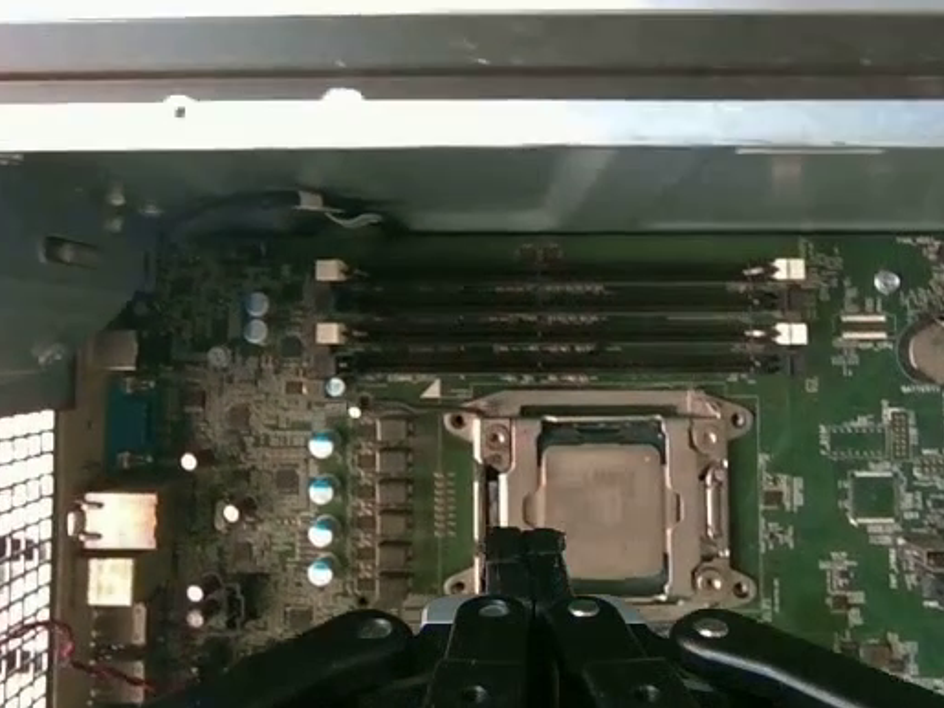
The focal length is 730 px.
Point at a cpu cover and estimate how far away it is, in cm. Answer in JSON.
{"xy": [699, 499], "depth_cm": 23.6}
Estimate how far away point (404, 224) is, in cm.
24.5
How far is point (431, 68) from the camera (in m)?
0.10
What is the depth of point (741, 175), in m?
0.17
